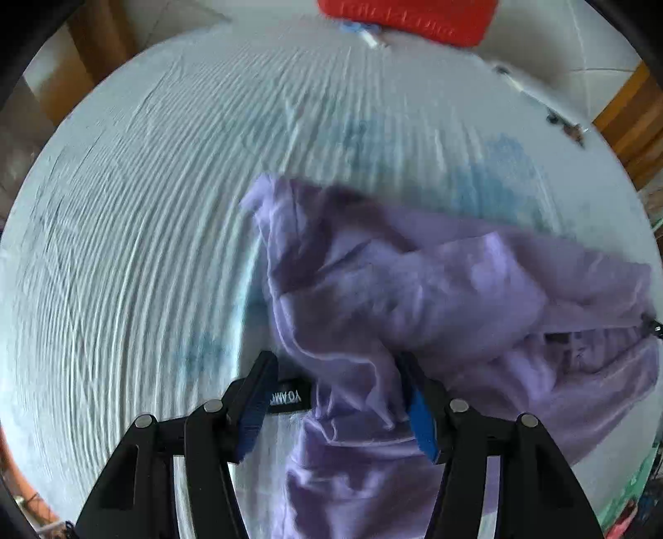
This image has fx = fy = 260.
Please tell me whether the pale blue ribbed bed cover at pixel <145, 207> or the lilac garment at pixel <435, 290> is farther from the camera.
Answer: The pale blue ribbed bed cover is the more distant one.
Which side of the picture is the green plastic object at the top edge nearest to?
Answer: The object at the top edge is red, not green, and it is right of centre.
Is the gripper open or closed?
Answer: It is open.
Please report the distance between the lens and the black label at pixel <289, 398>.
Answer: 0.114 metres.
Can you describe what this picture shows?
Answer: A black two-fingered gripper is over a crumpled lilac garment lying on a pale ribbed cover with bluish patches, with a red plastic object at the top edge.
